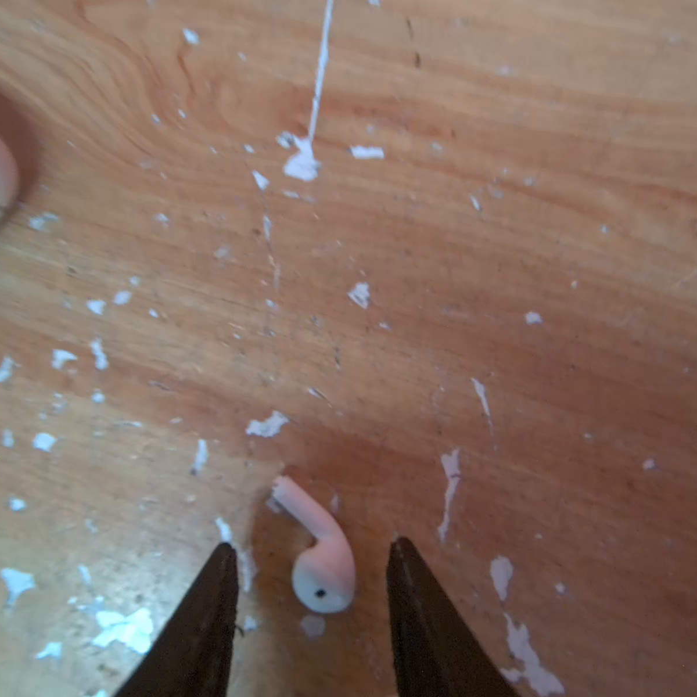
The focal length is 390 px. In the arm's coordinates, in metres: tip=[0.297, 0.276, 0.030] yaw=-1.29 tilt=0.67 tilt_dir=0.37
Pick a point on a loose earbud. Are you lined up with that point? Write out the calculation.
Loose earbud: at (322, 561)
Where the gripper would land if it went straight down: (312, 550)
Error right in the picture ~ 0.003 m
Error up in the picture ~ -0.002 m
Picture right, in the arm's axes = (cos(yaw), sin(yaw)) = (cos(-1.29), sin(-1.29)) = (0.277, -0.961)
Picture up, in the arm's axes = (-sin(yaw), cos(yaw)) = (0.961, 0.277)
Move = error right * picture right + error up * picture up = 0.003 * (0.277, -0.961) + (-0.002) * (0.961, 0.277) = (-0.001, -0.003) m
Goal = tip + move = (0.297, 0.276) + (-0.001, -0.003) = (0.296, 0.273) m
Distance to move = sqrt((-0.001)**2 + (-0.003)**2) = 0.003 m
Lined up (within 0.02 m)? 0.003 < 0.02, so yes
